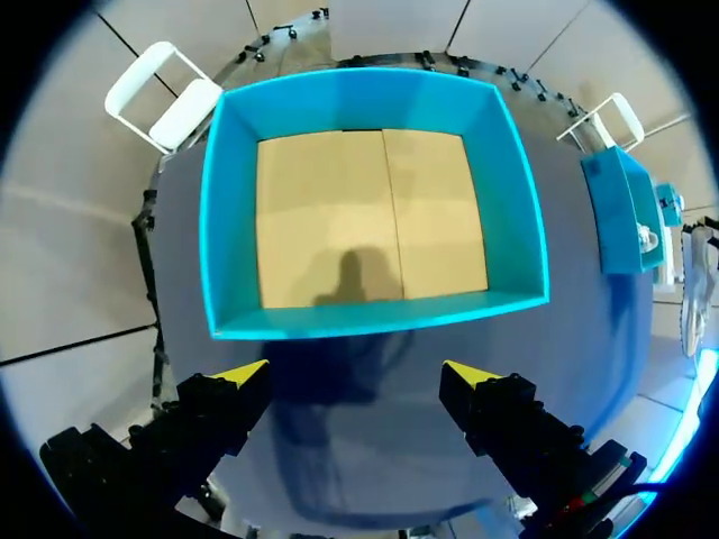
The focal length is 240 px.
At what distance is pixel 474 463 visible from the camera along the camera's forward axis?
348mm

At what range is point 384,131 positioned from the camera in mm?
340

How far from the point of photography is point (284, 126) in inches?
11.97

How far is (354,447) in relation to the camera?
13.54 inches

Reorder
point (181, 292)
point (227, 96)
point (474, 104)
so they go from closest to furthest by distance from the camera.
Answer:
point (227, 96) < point (474, 104) < point (181, 292)

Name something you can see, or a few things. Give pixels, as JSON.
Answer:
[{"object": "box", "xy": [371, 317]}]

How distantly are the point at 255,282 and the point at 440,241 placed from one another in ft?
0.926

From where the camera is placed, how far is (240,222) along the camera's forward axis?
286mm

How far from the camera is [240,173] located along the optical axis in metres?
0.280

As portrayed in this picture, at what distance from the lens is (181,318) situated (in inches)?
13.23

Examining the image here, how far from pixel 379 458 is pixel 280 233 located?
0.433m

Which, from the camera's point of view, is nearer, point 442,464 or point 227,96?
point 227,96

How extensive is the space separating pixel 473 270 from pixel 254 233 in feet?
1.126

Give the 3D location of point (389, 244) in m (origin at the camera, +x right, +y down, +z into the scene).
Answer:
(0.046, -0.045, 0.342)

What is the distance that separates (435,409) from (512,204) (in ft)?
1.127

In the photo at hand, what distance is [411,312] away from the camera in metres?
0.239

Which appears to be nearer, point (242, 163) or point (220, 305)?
point (220, 305)

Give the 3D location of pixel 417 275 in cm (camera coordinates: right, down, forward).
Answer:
(8.8, 0.1, 34.3)
